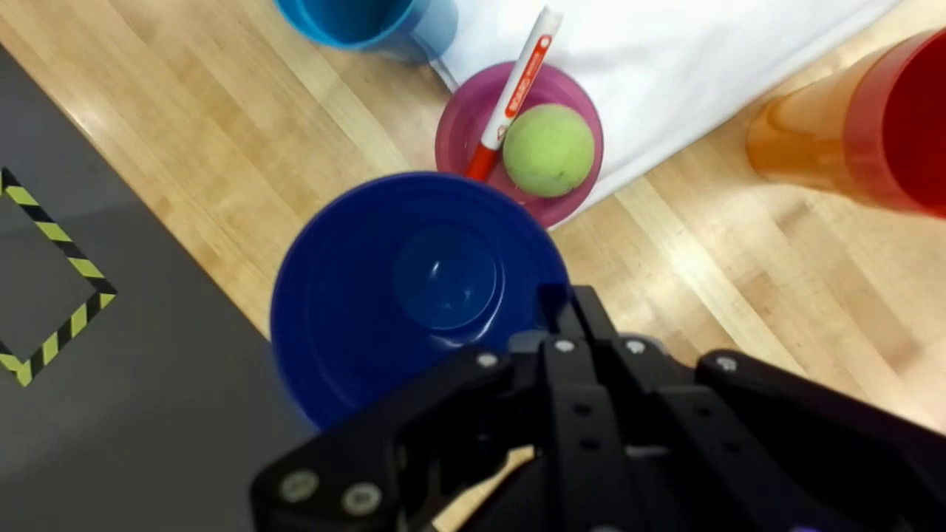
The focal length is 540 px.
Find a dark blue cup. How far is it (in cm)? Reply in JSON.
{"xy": [347, 295], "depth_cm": 20.2}
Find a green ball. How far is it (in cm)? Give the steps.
Position in the image: (549, 150)
Opposite edges: (508, 174), (588, 127)
Size in the image = sqrt((588 - 508)^2 + (174 - 127)^2) = 93 px
Physical size ≈ 6.3 cm
Distance from the camera = focal length * physical size / size in the image = 540 * 6.3 / 93 = 36.6 cm
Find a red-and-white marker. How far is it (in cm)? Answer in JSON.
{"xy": [517, 91], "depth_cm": 37.4}
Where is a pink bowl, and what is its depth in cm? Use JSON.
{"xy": [457, 144], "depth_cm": 40.6}
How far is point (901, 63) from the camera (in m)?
0.237
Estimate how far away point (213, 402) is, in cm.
169.0
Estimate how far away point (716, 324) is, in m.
0.444
